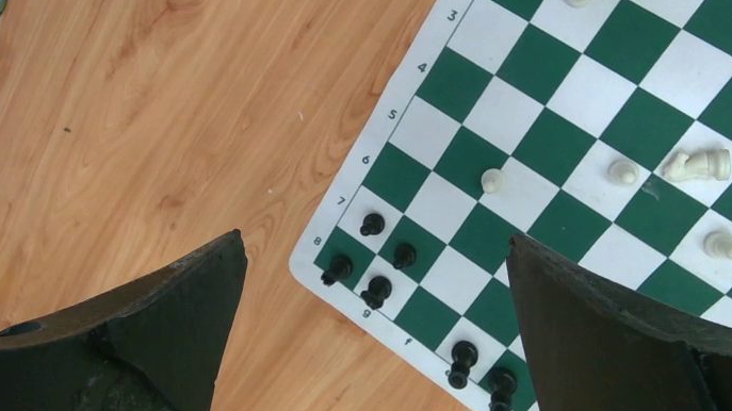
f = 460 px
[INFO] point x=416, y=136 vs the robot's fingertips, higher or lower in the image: higher
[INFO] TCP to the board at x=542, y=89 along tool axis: 14.6 cm
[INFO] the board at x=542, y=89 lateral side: right
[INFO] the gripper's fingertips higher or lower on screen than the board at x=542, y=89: lower
